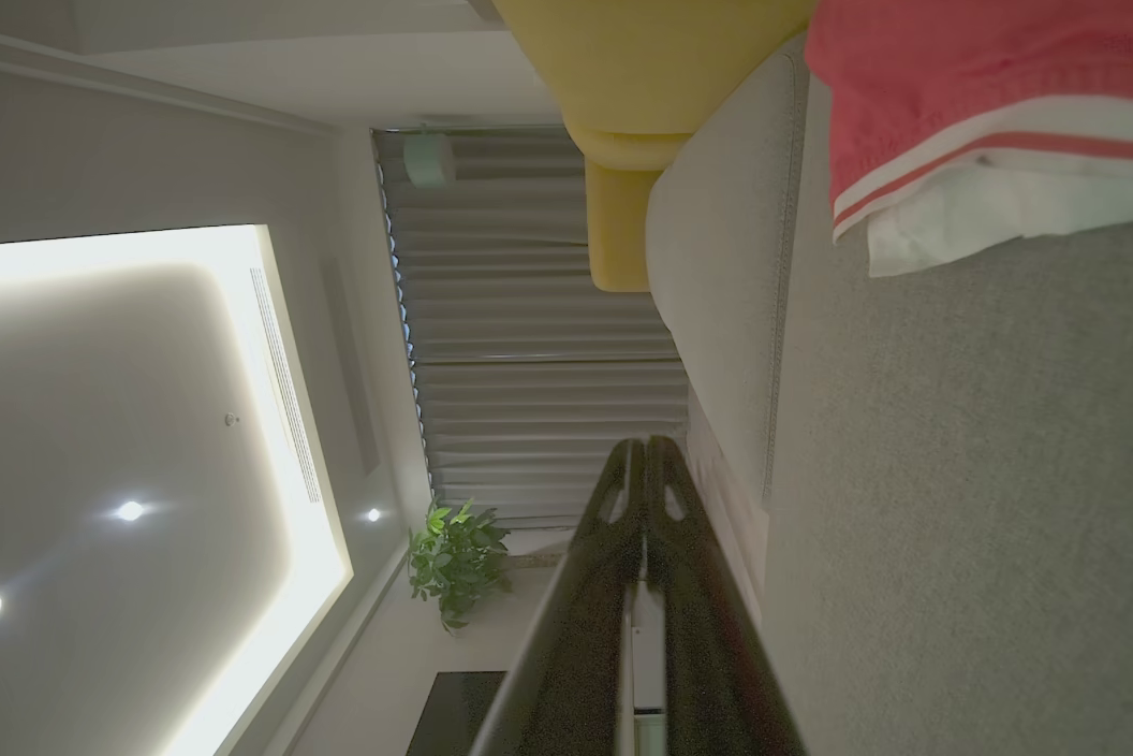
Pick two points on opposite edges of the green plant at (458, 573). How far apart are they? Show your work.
True size ~ 72.8 cm
Opposite edges: (456, 513), (461, 627)
Size in pixels = sqrt((461 - 456)**2 + (627 - 513)**2) = 114 px
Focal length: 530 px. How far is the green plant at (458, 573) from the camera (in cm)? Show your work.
Depth = focal length * true size / size in pixels = 530 * 72.8 / 114 = 338.5 cm
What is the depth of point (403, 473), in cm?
407.6
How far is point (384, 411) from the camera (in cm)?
389.1
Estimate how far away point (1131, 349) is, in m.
0.124
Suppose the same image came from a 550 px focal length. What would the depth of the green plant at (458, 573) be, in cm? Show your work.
Depth = focal length * true size / size in pixels = 550 * 72.8 / 114 = 351.2 cm
